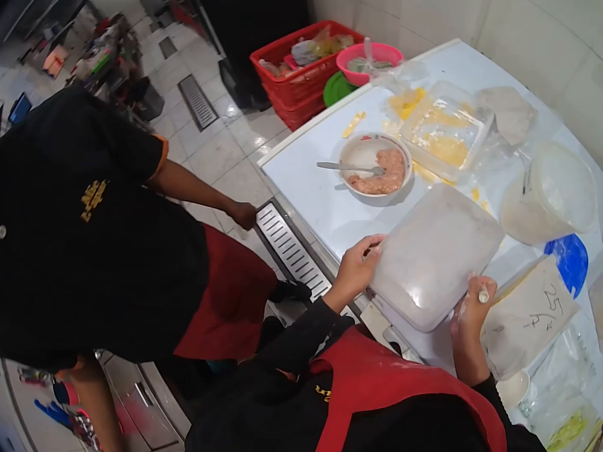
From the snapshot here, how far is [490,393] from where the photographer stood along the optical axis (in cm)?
26.6

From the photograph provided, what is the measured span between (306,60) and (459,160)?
4.269 ft

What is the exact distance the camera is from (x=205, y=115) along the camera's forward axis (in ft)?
6.578

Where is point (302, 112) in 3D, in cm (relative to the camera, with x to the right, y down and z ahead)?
(-1.1, -67.2, 144.8)

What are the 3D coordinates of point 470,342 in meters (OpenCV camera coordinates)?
(0.246, 0.177, 0.298)

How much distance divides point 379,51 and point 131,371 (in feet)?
5.365

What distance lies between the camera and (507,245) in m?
0.424

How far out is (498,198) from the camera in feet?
1.502

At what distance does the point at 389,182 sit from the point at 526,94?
0.623 metres

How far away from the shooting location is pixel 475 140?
0.500 m

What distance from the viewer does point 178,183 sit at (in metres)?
0.566

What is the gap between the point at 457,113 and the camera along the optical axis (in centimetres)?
53.5

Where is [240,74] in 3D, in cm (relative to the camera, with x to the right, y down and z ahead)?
(-42.8, -97.5, 144.8)

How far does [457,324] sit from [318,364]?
0.244 m

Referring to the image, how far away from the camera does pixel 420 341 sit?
1.371ft

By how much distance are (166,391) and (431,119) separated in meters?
1.063

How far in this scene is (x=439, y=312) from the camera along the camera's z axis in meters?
0.345

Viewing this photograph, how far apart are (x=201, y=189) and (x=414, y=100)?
0.594m

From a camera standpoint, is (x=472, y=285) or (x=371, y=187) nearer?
(x=472, y=285)
